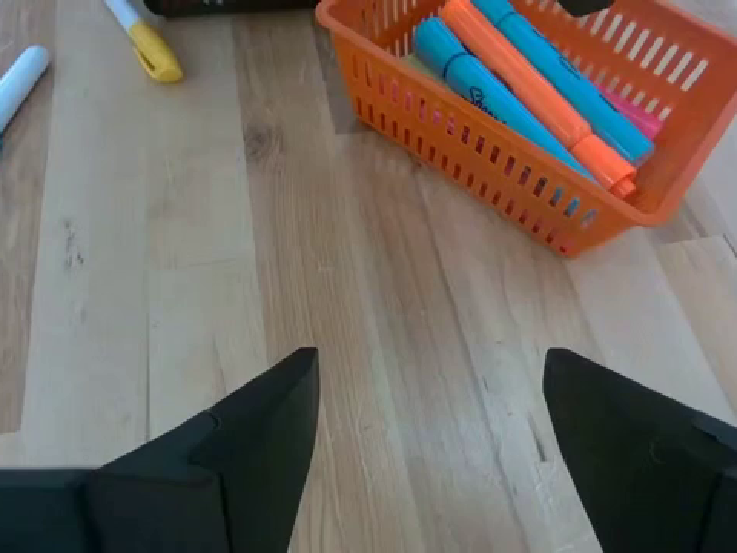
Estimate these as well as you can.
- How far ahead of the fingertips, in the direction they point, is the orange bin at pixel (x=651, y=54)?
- 15.6 centimetres
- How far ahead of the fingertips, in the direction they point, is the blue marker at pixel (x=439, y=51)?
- 14.9 centimetres
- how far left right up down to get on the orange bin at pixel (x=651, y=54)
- 11.2 centimetres to the right and 7.3 centimetres up
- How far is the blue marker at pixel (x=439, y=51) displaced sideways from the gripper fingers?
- 1.3 centimetres to the right
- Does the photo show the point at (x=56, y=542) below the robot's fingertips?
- yes
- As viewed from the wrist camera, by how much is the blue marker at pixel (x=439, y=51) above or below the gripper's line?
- 7.3 centimetres up
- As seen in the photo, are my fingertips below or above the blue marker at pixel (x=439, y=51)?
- below
